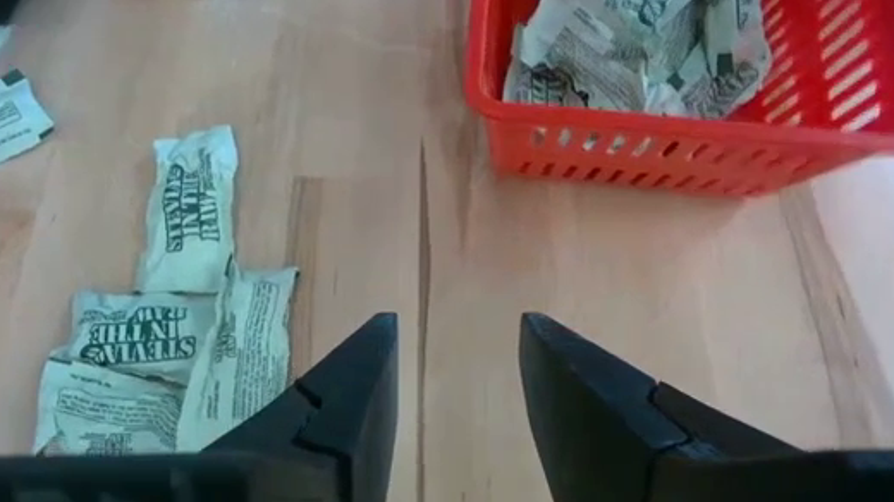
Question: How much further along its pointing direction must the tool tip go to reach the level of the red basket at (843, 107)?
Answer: About 0.065 meters.

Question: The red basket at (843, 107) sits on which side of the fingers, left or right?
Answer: Right.

